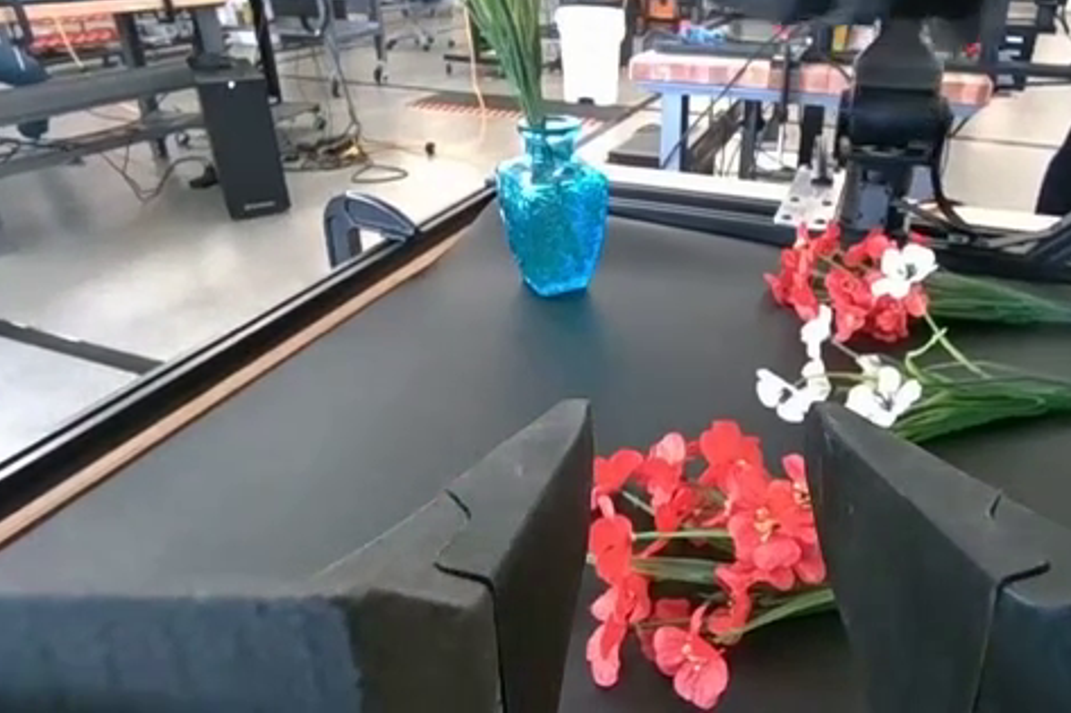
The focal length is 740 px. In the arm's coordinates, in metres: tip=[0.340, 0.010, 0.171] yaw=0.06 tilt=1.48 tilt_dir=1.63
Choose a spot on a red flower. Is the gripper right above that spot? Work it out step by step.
Red flower: at (689, 659)
Where the gripper would land: below the picture
Gap right in the picture ≈ 0.008 m
Gap up in the picture ≈ 0.090 m
Picture right, in the arm's axes = (cos(yaw), sin(yaw)) = (cos(0.06), sin(0.06)) = (0.998, 0.060)
Picture up, in the arm's axes = (-sin(yaw), cos(yaw)) = (-0.060, 0.998)
Move = gap right · picture right + gap up · picture up = 0.008 · (0.998, 0.060) + 0.090 · (-0.060, 0.998) = (0.003, 0.090) m
Target = tip + move = (0.340, 0.010) + (0.003, 0.090) = (0.343, 0.100) m
Distance to move = √(0.003² + 0.090²) = 0.090 m
Lined up (within 0.02 m)? 0.090 ≥ 0.02, so no
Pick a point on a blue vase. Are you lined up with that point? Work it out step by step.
Blue vase: at (553, 193)
Where the gripper would land: below the picture
Gap right in the picture ≈ -0.072 m
Gap up in the picture ≈ 0.413 m
Picture right, in the arm's axes = (cos(yaw), sin(yaw)) = (cos(0.06), sin(0.06)) = (0.998, 0.060)
Picture up, in the arm's axes = (-sin(yaw), cos(yaw)) = (-0.060, 0.998)
Move = gap right · picture right + gap up · picture up = -0.072 · (0.998, 0.060) + 0.413 · (-0.060, 0.998) = (-0.097, 0.408) m
Target = tip + move = (0.340, 0.010) + (-0.097, 0.408) = (0.243, 0.418) m
Distance to move = √((-0.097)² + 0.408²) = 0.419 m
Lined up (within 0.02 m)? 0.419 ≥ 0.02, so no
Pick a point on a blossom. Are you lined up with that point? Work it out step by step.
Blossom: at (886, 394)
Where the gripper would land: below the picture
Gap right in the picture ≈ 0.115 m
Gap up in the picture ≈ 0.229 m
Picture right, in the arm's axes = (cos(yaw), sin(yaw)) = (cos(0.06), sin(0.06)) = (0.998, 0.060)
Picture up, in the arm's axes = (-sin(yaw), cos(yaw)) = (-0.060, 0.998)
Move = gap right · picture right + gap up · picture up = 0.115 · (0.998, 0.060) + 0.229 · (-0.060, 0.998) = (0.101, 0.235) m
Target = tip + move = (0.340, 0.010) + (0.101, 0.235) = (0.441, 0.245) m
Distance to move = √(0.101² + 0.235²) = 0.256 m
Lined up (within 0.02 m)? 0.256 ≥ 0.02, so no
